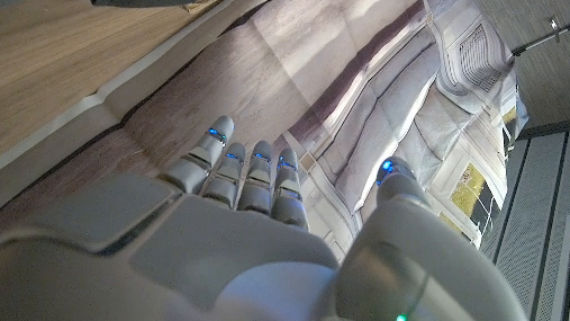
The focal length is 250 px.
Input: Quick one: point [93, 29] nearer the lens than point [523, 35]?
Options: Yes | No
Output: Yes
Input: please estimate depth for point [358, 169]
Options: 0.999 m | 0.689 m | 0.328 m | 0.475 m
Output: 0.475 m
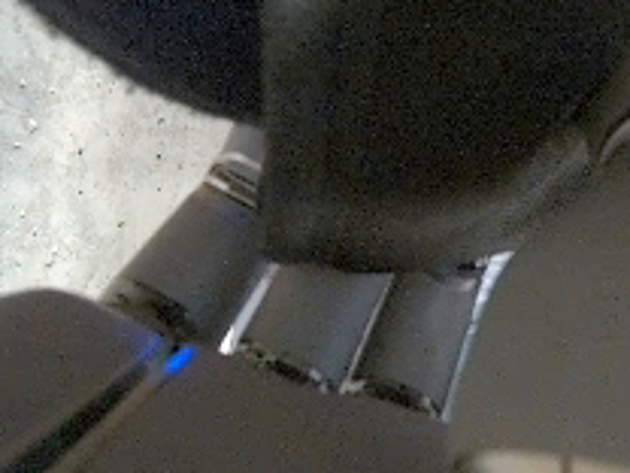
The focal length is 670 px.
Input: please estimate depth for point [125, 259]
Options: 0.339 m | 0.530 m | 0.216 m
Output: 0.530 m
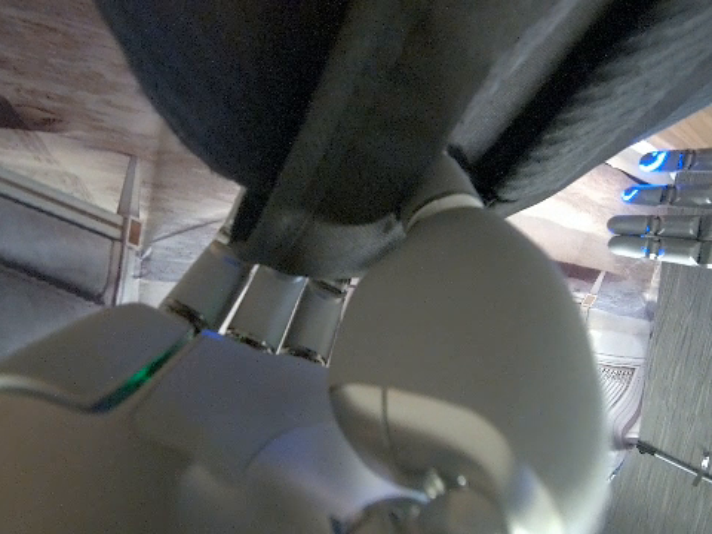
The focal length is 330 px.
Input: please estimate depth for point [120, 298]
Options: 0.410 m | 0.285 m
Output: 0.285 m
